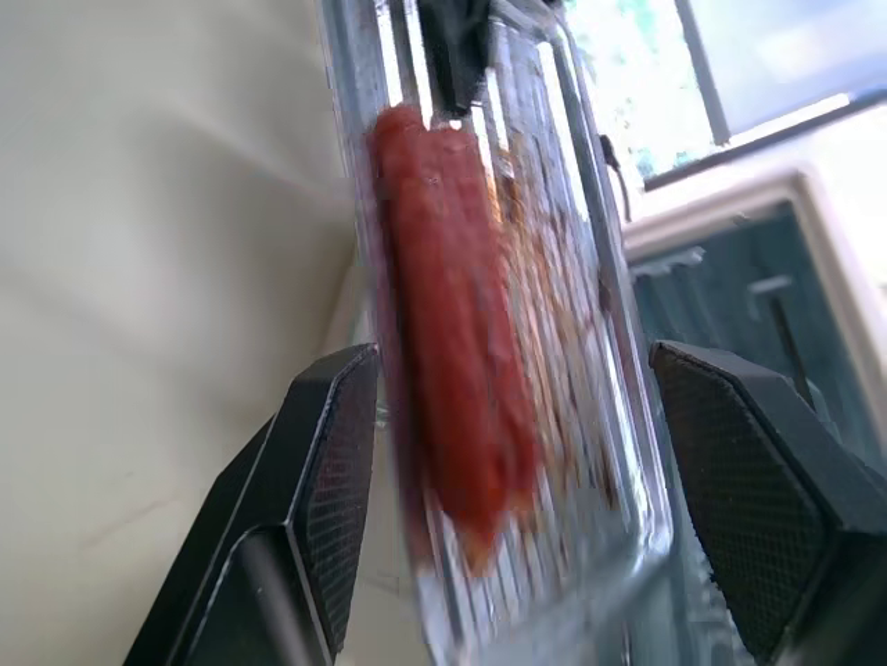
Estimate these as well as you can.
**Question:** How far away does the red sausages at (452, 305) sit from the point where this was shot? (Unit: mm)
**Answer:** About 109 mm

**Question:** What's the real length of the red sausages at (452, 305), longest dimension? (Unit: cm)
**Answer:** About 9.3 cm

